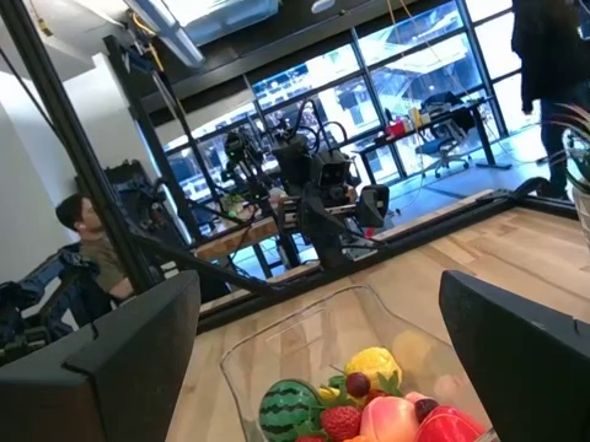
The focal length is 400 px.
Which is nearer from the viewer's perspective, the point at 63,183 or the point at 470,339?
the point at 470,339

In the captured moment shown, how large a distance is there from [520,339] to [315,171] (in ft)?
1.840

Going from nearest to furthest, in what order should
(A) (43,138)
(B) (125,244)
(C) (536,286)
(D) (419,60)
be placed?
(C) (536,286), (B) (125,244), (A) (43,138), (D) (419,60)

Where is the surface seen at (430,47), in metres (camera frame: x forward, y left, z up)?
(4.154, -1.413, 1.809)

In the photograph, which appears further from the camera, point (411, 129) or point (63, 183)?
point (411, 129)

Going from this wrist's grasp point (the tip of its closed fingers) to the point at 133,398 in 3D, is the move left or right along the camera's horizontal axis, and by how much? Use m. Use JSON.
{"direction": "left", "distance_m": 0.038}

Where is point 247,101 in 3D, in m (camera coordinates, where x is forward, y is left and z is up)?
(4.258, 0.502, 1.272)

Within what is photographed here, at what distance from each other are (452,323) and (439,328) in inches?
16.49

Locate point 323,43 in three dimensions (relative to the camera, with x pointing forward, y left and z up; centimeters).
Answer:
(416.7, -30.1, 185.0)

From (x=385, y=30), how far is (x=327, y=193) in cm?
411.6

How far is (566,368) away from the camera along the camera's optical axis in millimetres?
67

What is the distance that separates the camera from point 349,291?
695 mm

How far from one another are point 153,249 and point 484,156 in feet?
13.827

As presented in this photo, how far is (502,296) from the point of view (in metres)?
0.088

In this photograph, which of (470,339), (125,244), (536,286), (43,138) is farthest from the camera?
(43,138)

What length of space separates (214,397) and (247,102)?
13.245 feet

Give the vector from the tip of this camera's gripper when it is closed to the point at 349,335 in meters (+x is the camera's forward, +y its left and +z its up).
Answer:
(0.441, -0.065, -0.139)

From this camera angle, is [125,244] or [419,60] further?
[419,60]

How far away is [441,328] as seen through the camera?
48.2 centimetres

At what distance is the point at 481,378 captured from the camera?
90mm

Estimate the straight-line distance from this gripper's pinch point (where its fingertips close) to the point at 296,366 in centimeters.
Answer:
45.1

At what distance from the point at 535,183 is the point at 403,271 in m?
0.318

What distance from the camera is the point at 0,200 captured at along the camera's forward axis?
3.570 meters

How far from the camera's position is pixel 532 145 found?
3.955 m

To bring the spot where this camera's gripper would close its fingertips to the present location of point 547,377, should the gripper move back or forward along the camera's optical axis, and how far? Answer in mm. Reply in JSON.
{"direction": "back", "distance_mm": 38}

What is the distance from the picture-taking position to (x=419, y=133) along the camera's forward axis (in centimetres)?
424.2

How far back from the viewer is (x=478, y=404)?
348 mm
